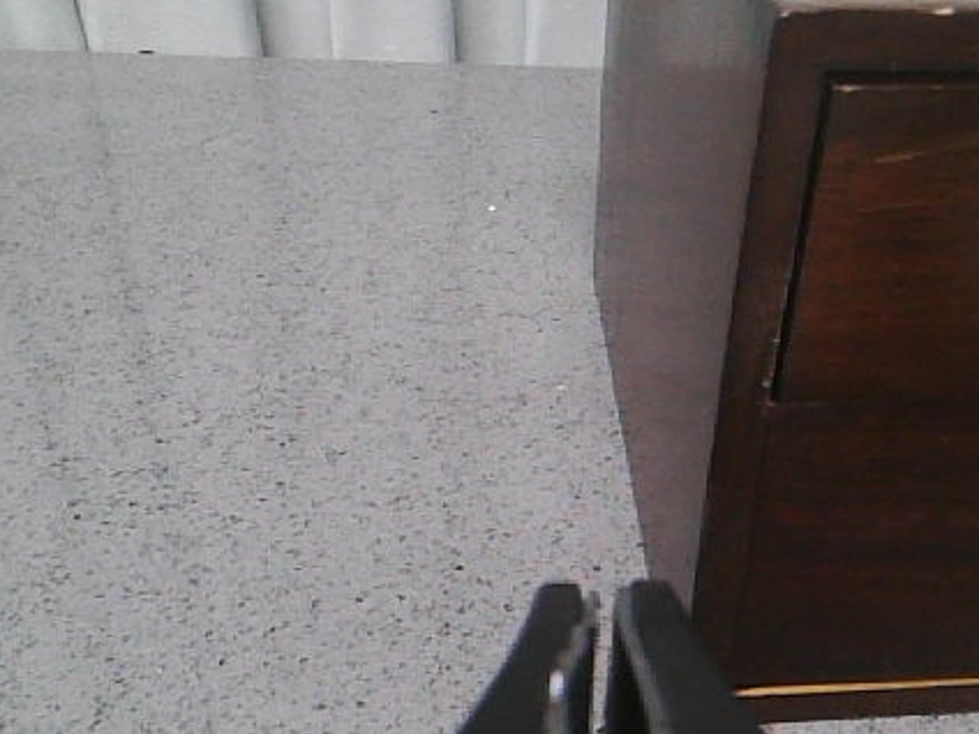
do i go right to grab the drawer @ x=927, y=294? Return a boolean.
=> true
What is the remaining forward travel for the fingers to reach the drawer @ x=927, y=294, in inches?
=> 5.5 inches
